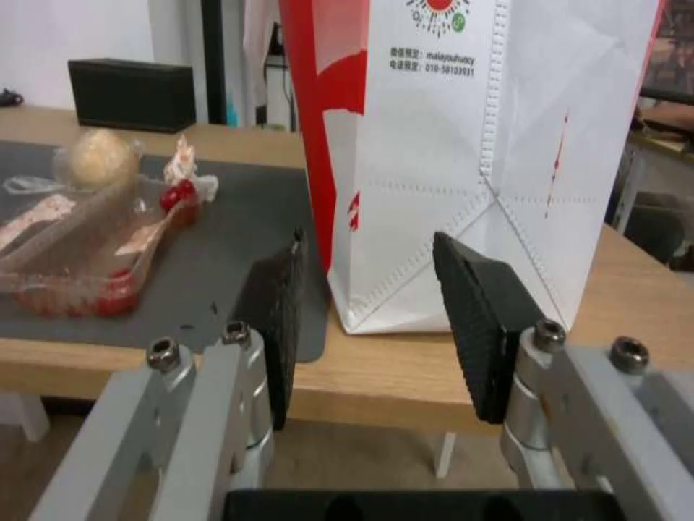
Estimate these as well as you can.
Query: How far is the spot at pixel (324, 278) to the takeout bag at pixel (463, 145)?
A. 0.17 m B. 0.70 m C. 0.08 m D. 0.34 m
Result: A.
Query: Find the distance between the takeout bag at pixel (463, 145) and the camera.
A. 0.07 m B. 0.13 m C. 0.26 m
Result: C.
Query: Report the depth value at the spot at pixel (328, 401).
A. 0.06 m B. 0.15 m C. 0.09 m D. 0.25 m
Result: D.
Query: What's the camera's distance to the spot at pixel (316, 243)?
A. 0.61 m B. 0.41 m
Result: B.
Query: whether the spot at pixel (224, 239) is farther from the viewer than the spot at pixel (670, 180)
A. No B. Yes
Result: A.
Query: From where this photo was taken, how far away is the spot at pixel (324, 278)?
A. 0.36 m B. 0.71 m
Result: A.
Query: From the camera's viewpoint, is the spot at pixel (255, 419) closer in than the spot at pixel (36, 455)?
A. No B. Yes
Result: B.
